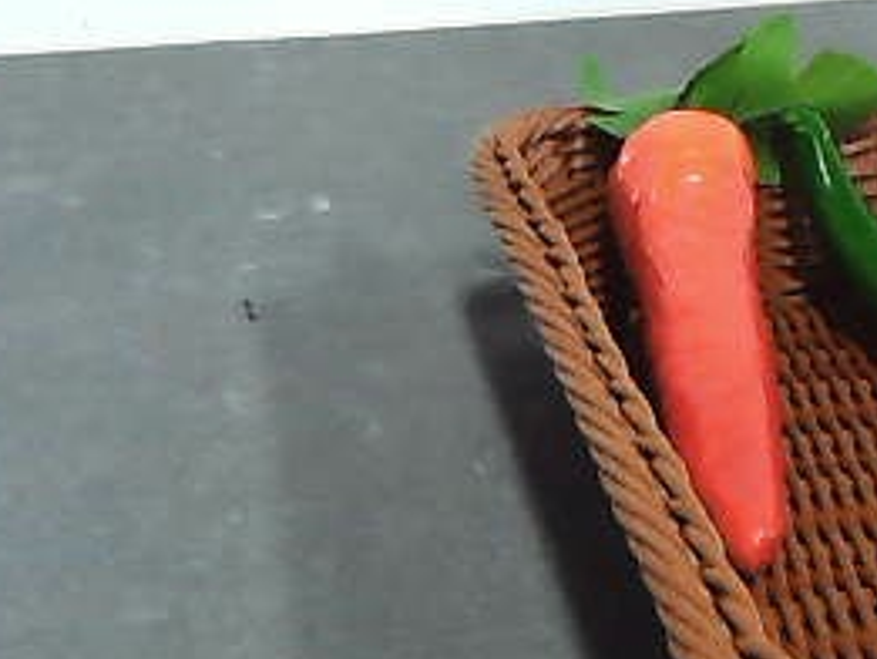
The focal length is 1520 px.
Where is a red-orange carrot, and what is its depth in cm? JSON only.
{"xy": [687, 173], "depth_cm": 39.5}
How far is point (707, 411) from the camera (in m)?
0.346
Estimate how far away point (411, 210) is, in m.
0.544
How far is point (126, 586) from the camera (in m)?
0.361
